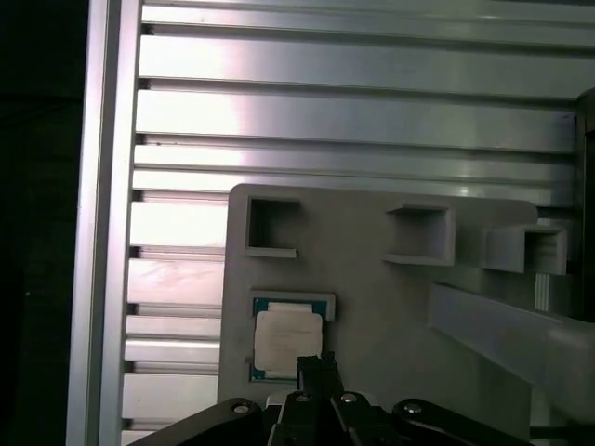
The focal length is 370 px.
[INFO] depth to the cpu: 9.3 inches
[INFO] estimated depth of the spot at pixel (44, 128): 42.3 inches
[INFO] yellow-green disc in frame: 0
